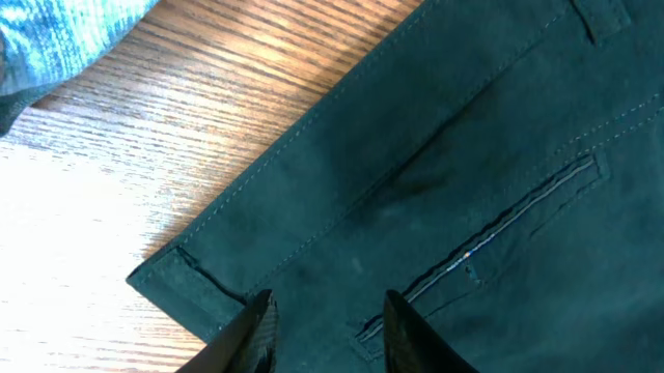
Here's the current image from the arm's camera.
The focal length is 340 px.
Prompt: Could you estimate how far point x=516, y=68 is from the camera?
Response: 12.7 cm

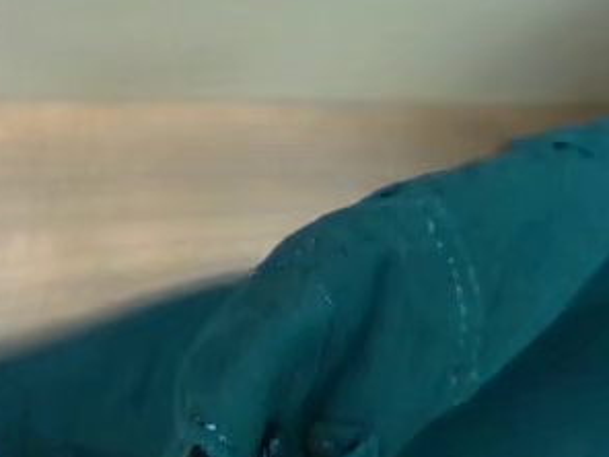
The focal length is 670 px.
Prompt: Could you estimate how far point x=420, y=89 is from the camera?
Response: 80.7 cm

